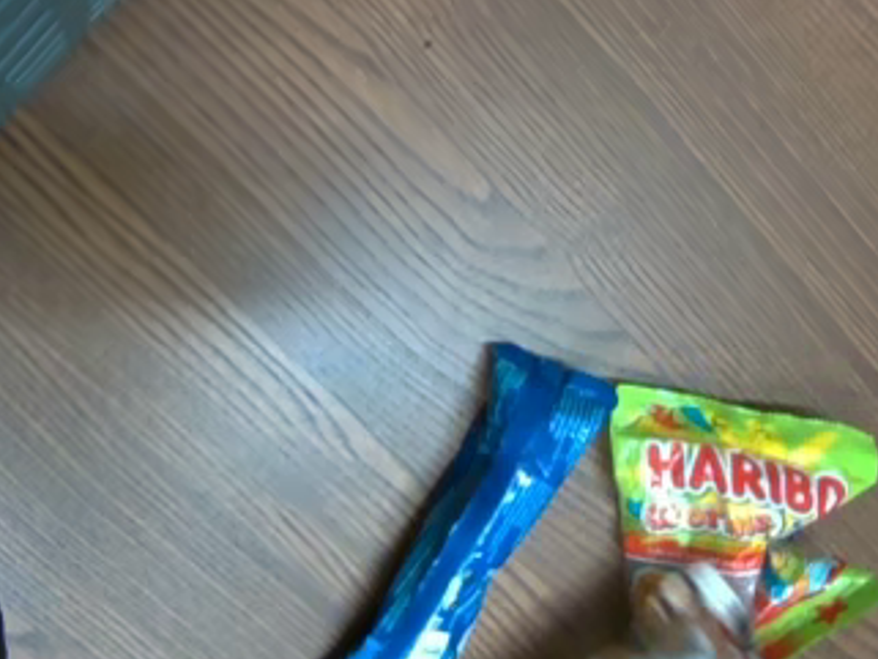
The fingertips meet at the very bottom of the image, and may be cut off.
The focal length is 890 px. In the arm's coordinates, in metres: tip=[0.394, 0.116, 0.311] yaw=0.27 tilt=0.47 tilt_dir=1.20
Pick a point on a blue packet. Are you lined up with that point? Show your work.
Blue packet: pixel (548, 408)
Going straight down, the gripper lands at: (245, 332)
Offset right in the image ~ 0.125 m
Offset up in the image ~ -0.031 m
Image right, in the arm's axes = (cos(yaw), sin(yaw)) = (cos(0.27), sin(0.27)) = (0.964, 0.267)
Image up, in the arm's axes = (-sin(yaw), cos(yaw)) = (-0.267, 0.964)
Move = offset right * image right + offset up * image up = 0.125 * (0.964, 0.267) + (-0.031) * (-0.267, 0.964) = (0.129, 0.003) m
Goal = tip + move = (0.394, 0.116) + (0.129, 0.003) = (0.523, 0.119) m
Distance to move = sqrt(0.129**2 + 0.003**2) = 0.129 m
Lined up (within 0.02 m)? 0.129 >= 0.02, so no
